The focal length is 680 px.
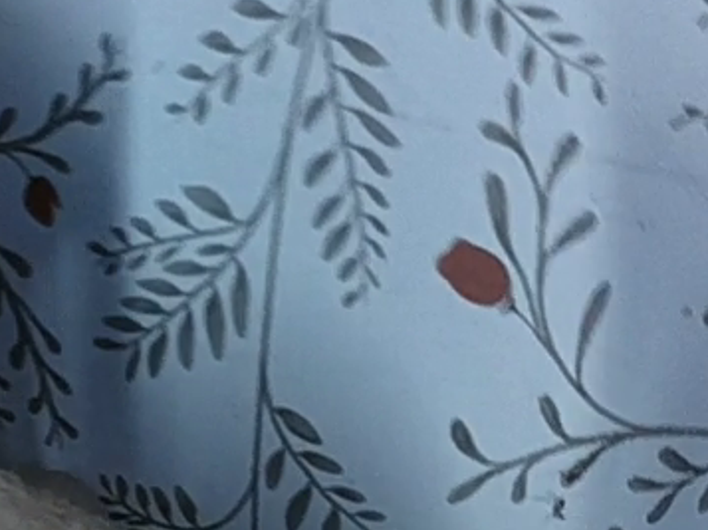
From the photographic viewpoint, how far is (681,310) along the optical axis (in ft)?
0.301

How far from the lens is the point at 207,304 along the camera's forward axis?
0.089 metres

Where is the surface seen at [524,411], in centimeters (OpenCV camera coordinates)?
(2.4, 2.1, 9.3)

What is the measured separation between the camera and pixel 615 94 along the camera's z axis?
0.288ft

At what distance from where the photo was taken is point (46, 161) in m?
0.086

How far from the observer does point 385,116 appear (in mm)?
87

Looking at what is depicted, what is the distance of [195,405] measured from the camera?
0.298 feet

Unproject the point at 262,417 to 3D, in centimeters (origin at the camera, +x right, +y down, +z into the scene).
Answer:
(-1.3, 2.1, 9.1)

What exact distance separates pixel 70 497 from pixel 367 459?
0.149 feet

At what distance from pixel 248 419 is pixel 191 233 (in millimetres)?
27

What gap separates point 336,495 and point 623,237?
0.055 metres

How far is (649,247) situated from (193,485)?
2.91 inches

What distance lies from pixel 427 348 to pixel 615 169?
0.036 m

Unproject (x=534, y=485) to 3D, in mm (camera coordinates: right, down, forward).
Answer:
(27, 32, 94)

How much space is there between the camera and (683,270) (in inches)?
3.59

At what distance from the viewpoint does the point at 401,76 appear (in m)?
0.086

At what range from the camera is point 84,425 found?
0.297 ft
